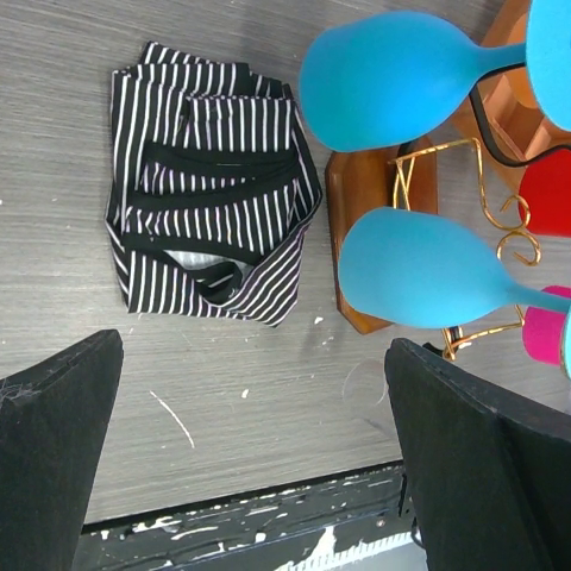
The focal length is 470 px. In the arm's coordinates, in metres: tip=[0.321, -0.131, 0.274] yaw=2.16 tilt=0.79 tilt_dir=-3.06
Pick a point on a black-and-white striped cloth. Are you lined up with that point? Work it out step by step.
Black-and-white striped cloth: pixel (215, 196)
Going straight down, the gripper lands at: (116, 248)
Offset right in the image ≈ 0.082 m
Offset up in the image ≈ 0.039 m
Image right, in the arm's axes = (cos(yaw), sin(yaw)) = (cos(2.16), sin(2.16)) = (-0.556, 0.831)
Image up, in the arm's axes = (-sin(yaw), cos(yaw)) = (-0.831, -0.556)
Move = offset right × image right + offset up × image up = 0.082 × (-0.556, 0.831) + 0.039 × (-0.831, -0.556) = (-0.078, 0.046) m
New position = tip + move = (0.321, -0.131) + (-0.078, 0.046) = (0.243, -0.085) m
Distance to move = √((-0.078)² + 0.046²) = 0.091 m
Lined up (within 0.02 m)? 0.091 ≥ 0.02, so no
